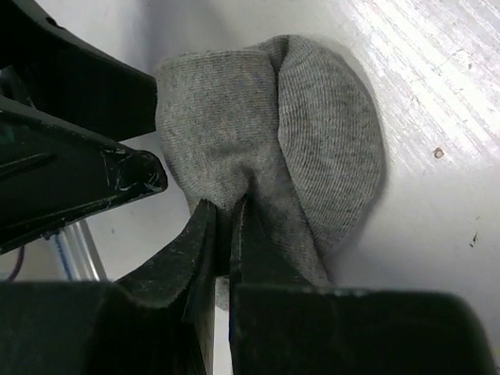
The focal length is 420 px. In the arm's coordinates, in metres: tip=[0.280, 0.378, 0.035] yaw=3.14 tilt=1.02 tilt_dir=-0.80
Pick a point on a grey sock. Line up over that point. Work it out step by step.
Grey sock: at (272, 121)
Going straight down, the gripper lands at: (279, 193)
Error right in the image ≈ 0.019 m
Error up in the image ≈ 0.033 m
Image right, in the arm's axes = (cos(yaw), sin(yaw)) = (cos(3.14), sin(3.14)) = (-1.000, 0.002)
Image up, in the arm's axes = (-sin(yaw), cos(yaw)) = (-0.002, -1.000)
Move = error right × image right + error up × image up = 0.019 × (-1.000, 0.002) + 0.033 × (-0.002, -1.000) = (-0.019, -0.033) m
Goal = tip + move = (0.280, 0.378) + (-0.019, -0.033) = (0.261, 0.345) m
Length of the move = √((-0.019)² + (-0.033)²) = 0.038 m
Lined up before the move (within 0.02 m)? 0.038 ≥ 0.02, so no
